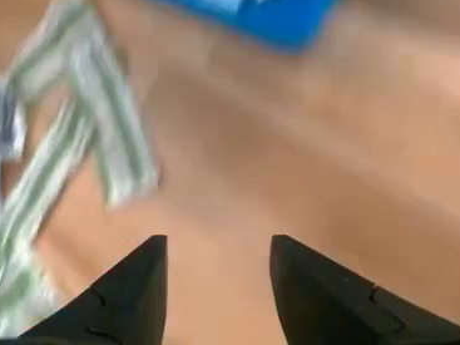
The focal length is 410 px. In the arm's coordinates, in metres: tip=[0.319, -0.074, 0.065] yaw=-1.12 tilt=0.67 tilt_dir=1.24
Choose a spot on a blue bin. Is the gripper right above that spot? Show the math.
Blue bin: pixel (282, 21)
Going straight down, the gripper lands at: (295, 238)
Gap right in the image: about -0.002 m
Gap up in the image: about 0.095 m
Image right, in the arm's axes = (cos(yaw), sin(yaw)) = (cos(-1.12), sin(-1.12)) = (0.436, -0.900)
Image up, in the arm's axes = (-sin(yaw), cos(yaw)) = (0.900, 0.436)
Move = gap right * image right + gap up * image up = -0.002 * (0.436, -0.900) + 0.095 * (0.900, 0.436) = (0.085, 0.043) m
New position = tip + move = (0.319, -0.074) + (0.085, 0.043) = (0.404, -0.031) m
Distance to move = sqrt(0.085^2 + 0.043^2) = 0.095 m
Lined up (within 0.02 m)? 0.095 >= 0.02, so no
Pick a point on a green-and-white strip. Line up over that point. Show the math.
Green-and-white strip: pixel (98, 82)
Going straight down, the gripper lands at: (295, 238)
Gap right in the image: about -0.104 m
Gap up in the image: about 0.084 m
Image right, in the arm's axes = (cos(yaw), sin(yaw)) = (cos(-1.12), sin(-1.12)) = (0.436, -0.900)
Image up, in the arm's axes = (-sin(yaw), cos(yaw)) = (0.900, 0.436)
Move = gap right * image right + gap up * image up = -0.104 * (0.436, -0.900) + 0.084 * (0.900, 0.436) = (0.030, 0.130) m
New position = tip + move = (0.319, -0.074) + (0.030, 0.130) = (0.349, 0.056) m
Distance to move = sqrt(0.030^2 + 0.130^2) = 0.133 m
Lined up already (within 0.02 m)? 0.133 >= 0.02, so no
